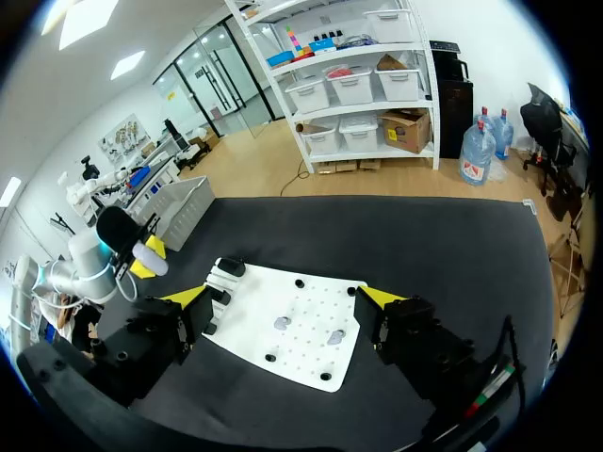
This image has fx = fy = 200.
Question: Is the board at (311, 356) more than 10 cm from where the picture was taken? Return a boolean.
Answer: True

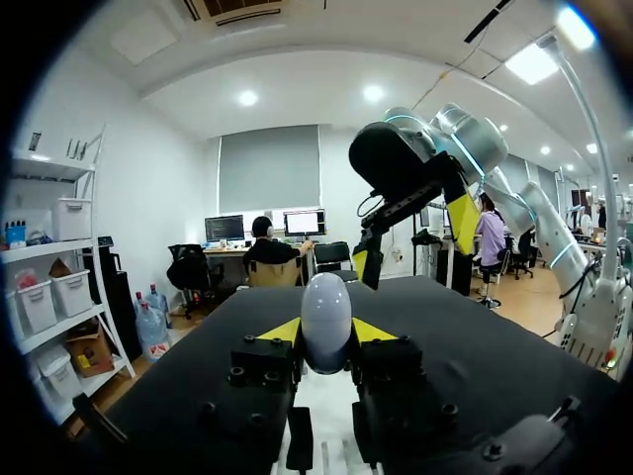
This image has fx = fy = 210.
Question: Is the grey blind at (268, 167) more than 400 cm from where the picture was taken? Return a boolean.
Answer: False

